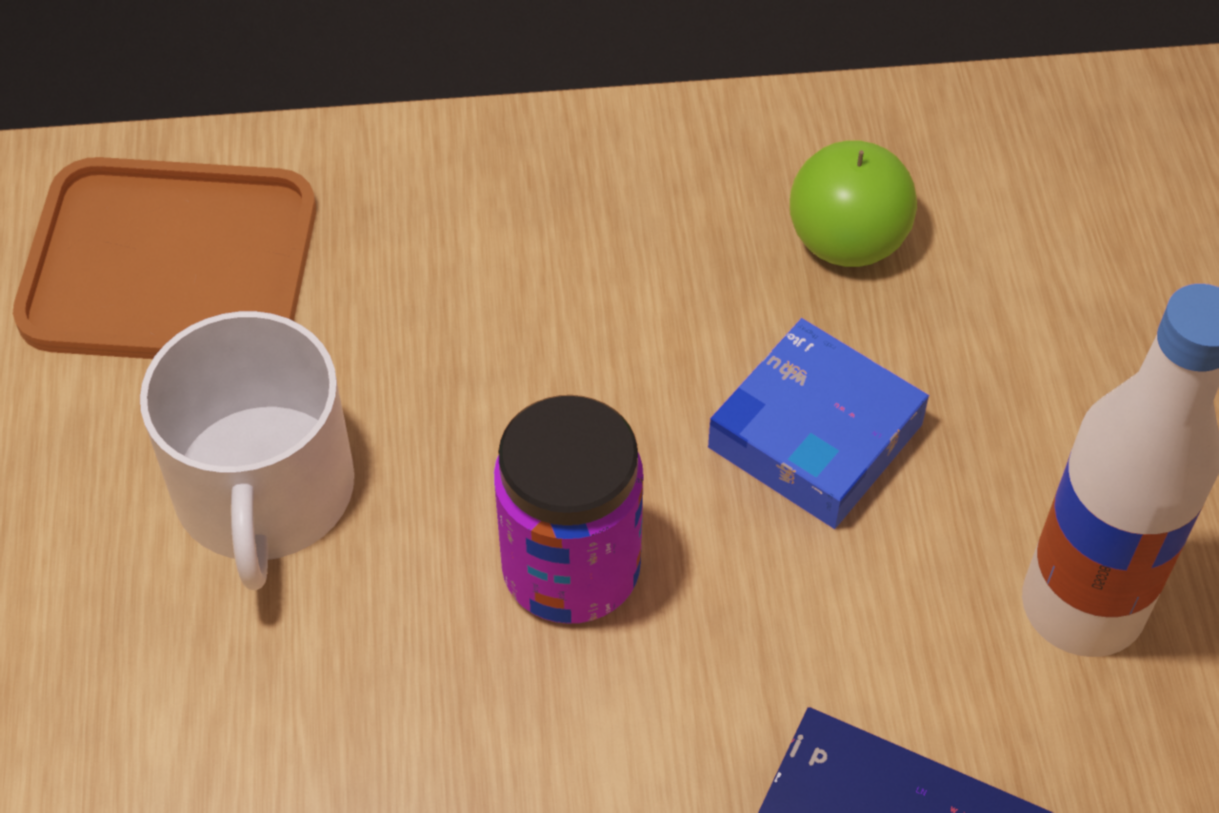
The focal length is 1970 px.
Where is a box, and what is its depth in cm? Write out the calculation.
Pixel: (817, 422)
Edge pixels: (748, 376), (887, 465)
Size in the image = √((887 - 748)² + (465 - 376)²) = 165 px
Physical size ≈ 8.2 cm
Depth = focal length · physical size / size in the image = 1970 · 8.2 / 165 = 97.9 cm
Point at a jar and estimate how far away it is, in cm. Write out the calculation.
Pixel: (569, 508)
Edge pixels: (496, 509), (642, 509)
Size in the image = 642 - 496 = 146 px
Physical size ≈ 6.5 cm
Depth = focal length · physical size / size in the image = 1970 · 6.5 / 146 = 87.7 cm
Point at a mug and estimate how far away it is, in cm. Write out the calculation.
Pixel: (245, 418)
Edge pixels: (212, 317), (294, 552)
Size in the image = √((294 - 212)² + (552 - 317)²) = 249 px
Physical size ≈ 12.0 cm
Depth = focal length · physical size / size in the image = 1970 · 12.0 / 249 = 94.9 cm
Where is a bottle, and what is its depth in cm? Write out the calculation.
Pixel: (1131, 488)
Edge pixels: (1076, 438), (1205, 500)
Size in the image = √((1205 - 1076)² + (500 - 438)²) = 143 px
Physical size ≈ 5.8 cm
Depth = focal length · physical size / size in the image = 1970 · 5.8 / 143 = 79.9 cm
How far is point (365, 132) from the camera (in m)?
1.116
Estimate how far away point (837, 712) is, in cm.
91.7
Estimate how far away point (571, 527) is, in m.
0.869
